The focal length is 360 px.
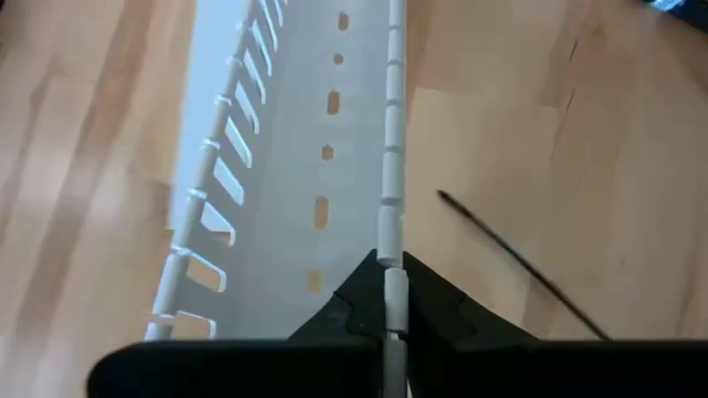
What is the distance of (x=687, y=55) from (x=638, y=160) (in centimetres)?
7.9

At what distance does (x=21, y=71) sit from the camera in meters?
0.28

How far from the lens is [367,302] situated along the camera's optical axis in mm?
71

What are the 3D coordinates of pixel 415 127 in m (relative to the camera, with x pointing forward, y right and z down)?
(0.243, 0.039, -0.051)

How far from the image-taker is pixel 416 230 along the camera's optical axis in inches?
9.17

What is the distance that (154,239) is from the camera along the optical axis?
248mm

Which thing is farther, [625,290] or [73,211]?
[73,211]

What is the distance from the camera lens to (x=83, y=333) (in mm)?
243

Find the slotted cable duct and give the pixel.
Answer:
(287, 155)

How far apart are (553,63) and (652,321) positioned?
0.570ft

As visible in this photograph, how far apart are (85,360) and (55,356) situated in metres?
0.02

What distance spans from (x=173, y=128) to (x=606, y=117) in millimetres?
298

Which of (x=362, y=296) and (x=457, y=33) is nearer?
(x=362, y=296)

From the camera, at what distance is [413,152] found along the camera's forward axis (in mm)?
240

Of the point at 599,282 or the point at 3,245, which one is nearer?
the point at 599,282

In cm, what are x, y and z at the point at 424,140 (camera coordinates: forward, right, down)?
(24.1, 4.5, -4.2)

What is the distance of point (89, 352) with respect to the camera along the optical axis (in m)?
0.24

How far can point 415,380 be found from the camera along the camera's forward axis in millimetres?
79
